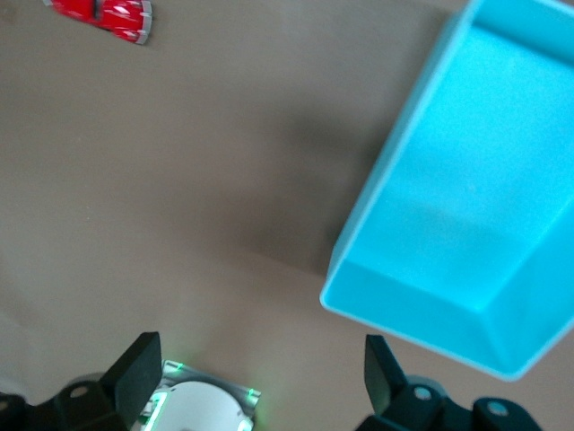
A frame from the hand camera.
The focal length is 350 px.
In the real scene, the spot at pixel (162, 67) and the spot at pixel (452, 253) are separated by 41.7 cm, point to point.
The range from the camera to the spot at pixel (161, 305) is 55.0 cm.
From where the picture was taken, the spot at pixel (552, 259) is about 39.0 cm away.
The spot at pixel (501, 351) lies at roughly 40.5 cm from the camera.
The range from the camera to the spot at pixel (317, 151) is 41.0 cm.
Along the camera's viewing axis, the spot at pixel (162, 67) is 39.5 cm out.
The distance from the camera to the spot at pixel (452, 253) is 44.0 cm.
